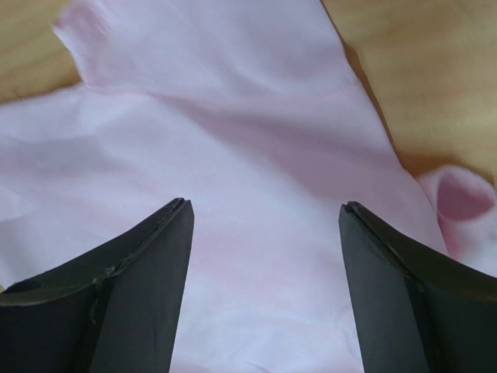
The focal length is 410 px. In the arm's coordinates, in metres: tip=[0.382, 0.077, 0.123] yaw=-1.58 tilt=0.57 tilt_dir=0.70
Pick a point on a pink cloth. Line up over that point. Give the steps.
Pink cloth: at (217, 115)
Going straight down, the gripper lands at: (334, 115)
Error right in the picture ≈ -0.077 m
Error up in the picture ≈ -0.010 m
Picture right, in the arm's axes = (cos(yaw), sin(yaw)) = (cos(-1.58), sin(-1.58)) = (-0.009, -1.000)
Picture up, in the arm's axes = (-sin(yaw), cos(yaw)) = (1.000, -0.009)
Move = error right × picture right + error up × picture up = -0.077 × (-0.009, -1.000) + (-0.010) × (1.000, -0.009) = (-0.009, 0.077) m
New position = tip + move = (0.382, 0.077) + (-0.009, 0.077) = (0.373, 0.154) m
Length of the move = √((-0.009)² + 0.077²) = 0.078 m
Already lined up (within 0.02 m)? 0.078 ≥ 0.02, so no
